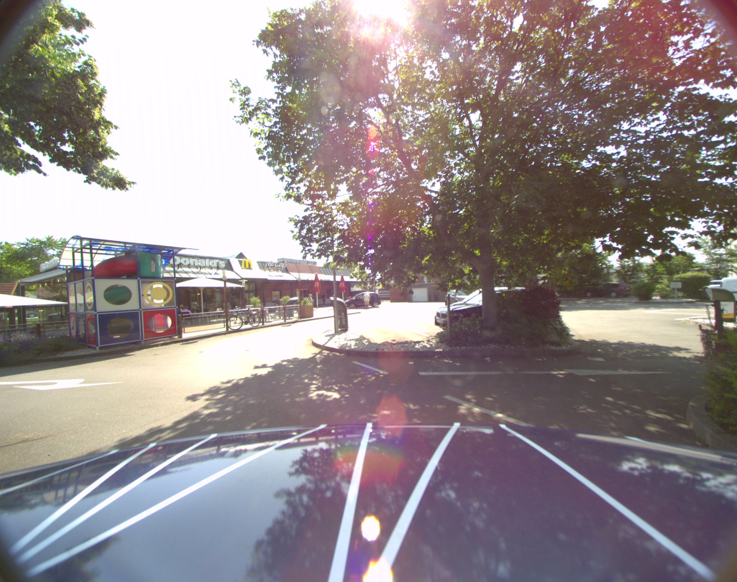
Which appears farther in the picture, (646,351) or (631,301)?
(631,301)

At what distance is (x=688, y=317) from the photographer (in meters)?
12.8

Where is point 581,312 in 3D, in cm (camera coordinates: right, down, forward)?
(1417, 121, 1732)

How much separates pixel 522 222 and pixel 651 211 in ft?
12.2

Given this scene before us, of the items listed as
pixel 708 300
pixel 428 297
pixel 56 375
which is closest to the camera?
pixel 56 375

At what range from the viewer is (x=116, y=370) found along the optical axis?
7036 millimetres

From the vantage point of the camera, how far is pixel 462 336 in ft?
24.0

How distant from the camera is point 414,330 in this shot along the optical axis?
11908mm

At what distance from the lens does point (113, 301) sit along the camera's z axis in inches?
377

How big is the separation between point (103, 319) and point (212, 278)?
39.7ft

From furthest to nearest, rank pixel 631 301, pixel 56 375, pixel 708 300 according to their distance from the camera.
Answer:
pixel 631 301
pixel 708 300
pixel 56 375

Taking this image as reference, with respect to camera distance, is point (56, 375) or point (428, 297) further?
point (428, 297)

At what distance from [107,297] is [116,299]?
264 millimetres

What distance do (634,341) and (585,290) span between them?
28639mm

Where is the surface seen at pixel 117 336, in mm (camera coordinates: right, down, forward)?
(-10213, 1699, 10469)

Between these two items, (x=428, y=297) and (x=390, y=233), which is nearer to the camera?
(x=390, y=233)

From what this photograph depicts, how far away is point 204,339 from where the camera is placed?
11.3 meters

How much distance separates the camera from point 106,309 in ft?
30.2

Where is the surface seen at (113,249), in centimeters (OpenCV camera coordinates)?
(-929, -160, 938)

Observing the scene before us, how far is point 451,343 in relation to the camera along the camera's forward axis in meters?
7.40

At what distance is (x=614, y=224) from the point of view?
4569 mm

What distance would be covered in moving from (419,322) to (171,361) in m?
11.2

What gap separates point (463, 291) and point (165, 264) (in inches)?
572
